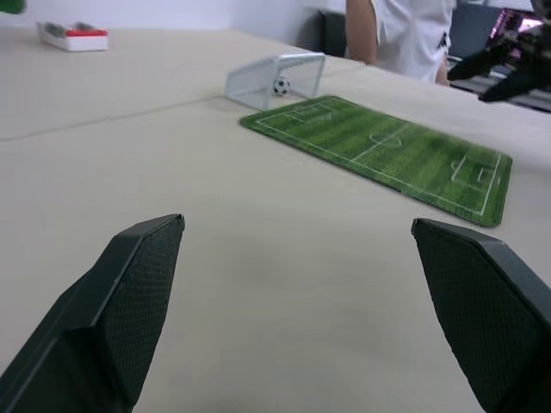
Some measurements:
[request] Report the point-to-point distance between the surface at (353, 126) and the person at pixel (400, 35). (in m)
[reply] 0.812 m.
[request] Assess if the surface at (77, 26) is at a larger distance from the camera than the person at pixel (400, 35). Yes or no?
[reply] No.
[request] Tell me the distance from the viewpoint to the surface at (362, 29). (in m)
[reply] 1.007 m.
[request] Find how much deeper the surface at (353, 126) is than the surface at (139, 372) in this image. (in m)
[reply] 0.289 m.
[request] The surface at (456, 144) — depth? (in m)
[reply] 0.364 m.
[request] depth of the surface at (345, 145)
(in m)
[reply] 0.308 m.
